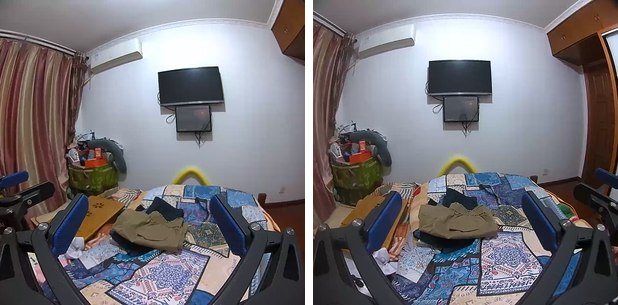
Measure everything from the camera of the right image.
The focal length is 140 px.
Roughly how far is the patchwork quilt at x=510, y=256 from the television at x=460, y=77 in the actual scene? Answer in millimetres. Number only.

1648

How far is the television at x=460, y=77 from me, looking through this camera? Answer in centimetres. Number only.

148.9

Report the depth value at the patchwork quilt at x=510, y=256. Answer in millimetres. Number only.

337

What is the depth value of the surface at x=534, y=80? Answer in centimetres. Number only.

162.2

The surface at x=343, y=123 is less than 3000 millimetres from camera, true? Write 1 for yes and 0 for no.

1

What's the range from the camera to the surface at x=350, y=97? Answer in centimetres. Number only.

144.5

